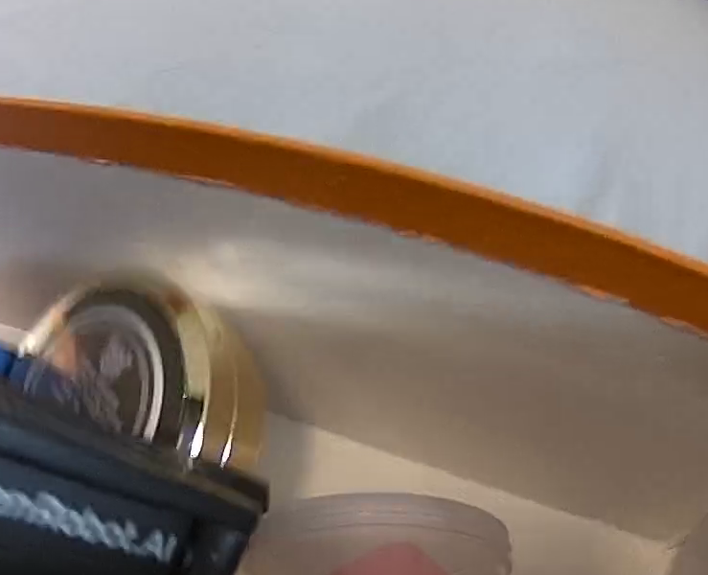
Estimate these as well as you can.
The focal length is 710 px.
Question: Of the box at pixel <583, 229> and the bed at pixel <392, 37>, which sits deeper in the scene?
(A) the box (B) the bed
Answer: (B) the bed

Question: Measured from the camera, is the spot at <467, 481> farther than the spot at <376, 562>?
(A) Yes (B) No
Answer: (A) Yes

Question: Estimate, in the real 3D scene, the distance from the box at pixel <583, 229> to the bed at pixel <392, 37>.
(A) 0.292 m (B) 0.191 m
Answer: (A) 0.292 m

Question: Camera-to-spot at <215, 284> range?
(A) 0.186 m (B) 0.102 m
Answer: (A) 0.186 m

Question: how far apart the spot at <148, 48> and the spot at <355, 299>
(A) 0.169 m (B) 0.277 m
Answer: (B) 0.277 m

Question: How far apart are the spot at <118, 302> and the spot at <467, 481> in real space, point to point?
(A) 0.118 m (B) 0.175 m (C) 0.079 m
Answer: (A) 0.118 m

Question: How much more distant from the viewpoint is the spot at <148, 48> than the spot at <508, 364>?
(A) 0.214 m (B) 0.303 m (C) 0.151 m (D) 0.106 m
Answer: (A) 0.214 m

